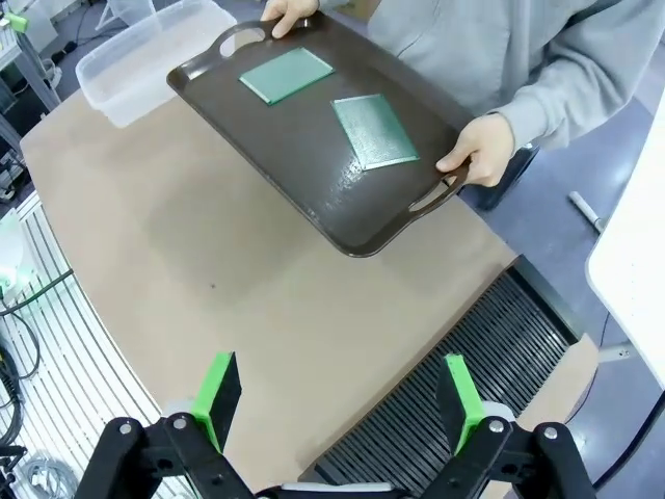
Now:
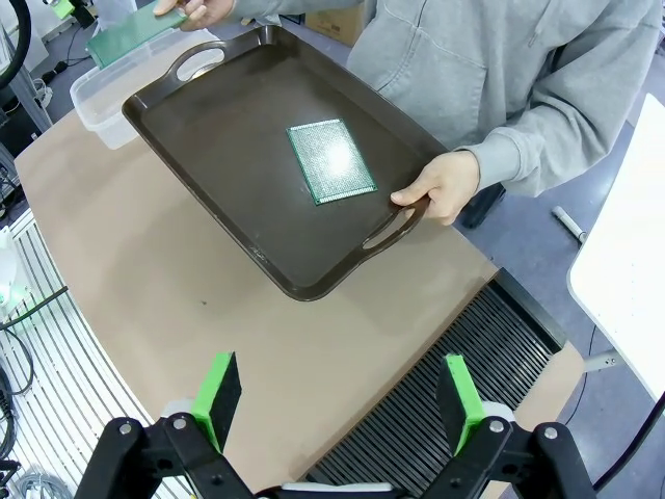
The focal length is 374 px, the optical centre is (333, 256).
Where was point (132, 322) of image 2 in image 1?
[139, 306]
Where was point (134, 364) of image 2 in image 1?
[141, 349]
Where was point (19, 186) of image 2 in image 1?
[26, 168]
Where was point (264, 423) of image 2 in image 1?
[273, 411]
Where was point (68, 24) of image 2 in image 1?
[77, 4]
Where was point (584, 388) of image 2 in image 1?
[594, 379]
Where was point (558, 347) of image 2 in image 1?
[575, 339]
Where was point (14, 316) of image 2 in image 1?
[20, 299]
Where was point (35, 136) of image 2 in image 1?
[44, 116]
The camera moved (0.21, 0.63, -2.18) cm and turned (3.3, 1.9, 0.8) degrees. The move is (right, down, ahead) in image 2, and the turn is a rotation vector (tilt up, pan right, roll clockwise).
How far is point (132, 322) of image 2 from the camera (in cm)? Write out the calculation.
In image 1: (139, 306)
Lens distortion: too large to triangulate
Depth ~ 54.4 cm
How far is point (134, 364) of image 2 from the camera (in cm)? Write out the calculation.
In image 1: (141, 349)
Lens distortion: too large to triangulate
Depth ~ 51.9 cm
